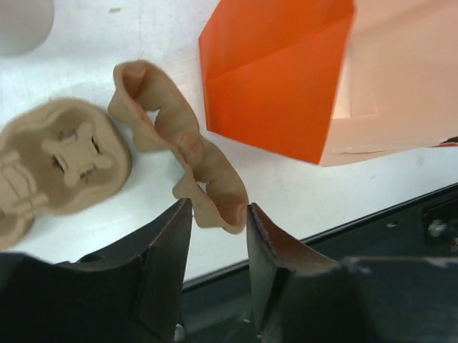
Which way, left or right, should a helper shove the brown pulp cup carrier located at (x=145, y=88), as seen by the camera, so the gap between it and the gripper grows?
Left.
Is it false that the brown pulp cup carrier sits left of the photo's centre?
No.
